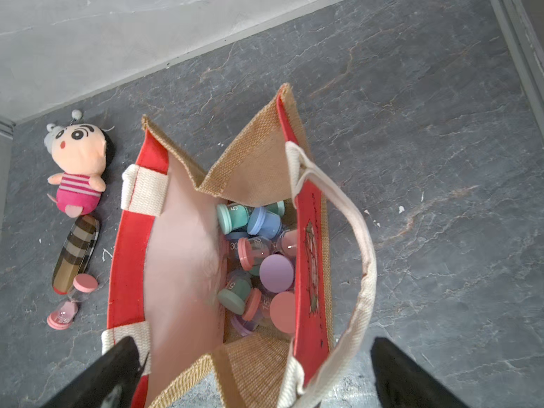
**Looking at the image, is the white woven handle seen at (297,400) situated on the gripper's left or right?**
Relative to my fingers, the white woven handle seen at (297,400) is on my right.

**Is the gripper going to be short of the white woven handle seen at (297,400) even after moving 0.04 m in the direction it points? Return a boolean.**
False

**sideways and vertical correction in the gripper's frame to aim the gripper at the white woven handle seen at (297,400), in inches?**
To center the white woven handle seen at (297,400) on the tool axis, the gripper moves 0.9 in right and 2.7 in down.

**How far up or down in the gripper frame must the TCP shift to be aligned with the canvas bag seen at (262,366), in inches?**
The TCP, moving up or down in gripper coordinates to center on the canvas bag seen at (262,366), needs to go 5.5 in down.

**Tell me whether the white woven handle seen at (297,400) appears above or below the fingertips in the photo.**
In the photo, the white woven handle seen at (297,400) is below the fingertips.

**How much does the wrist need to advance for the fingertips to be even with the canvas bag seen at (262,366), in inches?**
Along the gripper's pointing direction, the canvas bag seen at (262,366) lies ahead of the fingertips by 3.2 in.

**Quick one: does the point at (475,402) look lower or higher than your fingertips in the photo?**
In the photo, the point at (475,402) appears lower than the fingertips.

